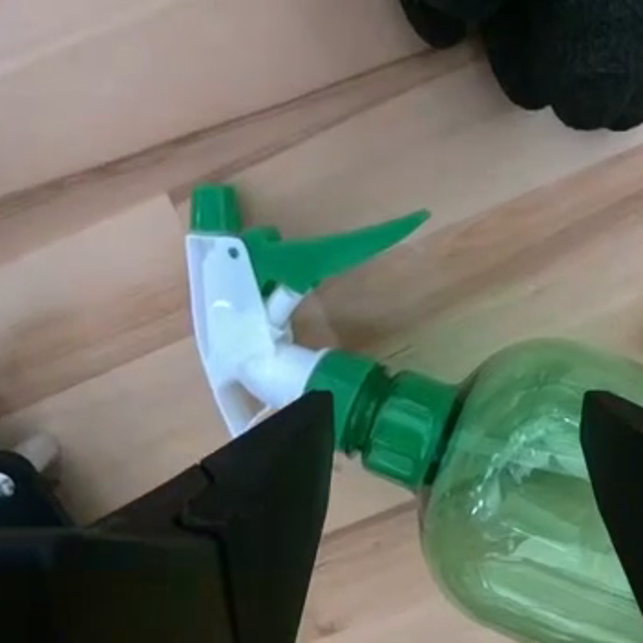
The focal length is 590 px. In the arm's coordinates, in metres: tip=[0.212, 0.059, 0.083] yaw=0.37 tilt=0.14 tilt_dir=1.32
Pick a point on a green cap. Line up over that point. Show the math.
Green cap: at (393, 408)
Spot straight below the gripper: (415, 308)
Gap right in the image ≈ -0.010 m
Gap up in the image ≈ -0.022 m
Image right, in the arm's axes = (cos(yaw), sin(yaw)) = (cos(0.37), sin(0.37)) = (0.932, 0.362)
Image up, in the arm's axes = (-sin(yaw), cos(yaw)) = (-0.362, 0.932)
Move = gap right × image right + gap up × image up = -0.010 × (0.932, 0.362) + (-0.022) × (-0.362, 0.932) = (-0.001, -0.024) m
Goal = tip + move = (0.212, 0.059) + (-0.001, -0.024) = (0.211, 0.035) m
Length of the move = √((-0.001)² + (-0.024)²) = 0.024 m
Lined up already (within 0.02 m)? 0.024 ≥ 0.02, so no
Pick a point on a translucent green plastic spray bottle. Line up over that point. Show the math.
Translucent green plastic spray bottle: at (470, 441)
Spot straight below the gripper: (415, 308)
Gap right in the image ≈ 0.010 m
Gap up in the image ≈ -0.024 m
Image right, in the arm's axes = (cos(yaw), sin(yaw)) = (cos(0.37), sin(0.37)) = (0.932, 0.362)
Image up, in the arm's axes = (-sin(yaw), cos(yaw)) = (-0.362, 0.932)
Move = gap right × image right + gap up × image up = 0.010 × (0.932, 0.362) + (-0.024) × (-0.362, 0.932) = (0.018, -0.019) m
Goal = tip + move = (0.212, 0.059) + (0.018, -0.019) = (0.230, 0.040) m
Length of the move = √(0.018² + (-0.019)²) = 0.026 m
Lined up already (within 0.02 m)? 0.026 ≥ 0.02, so no
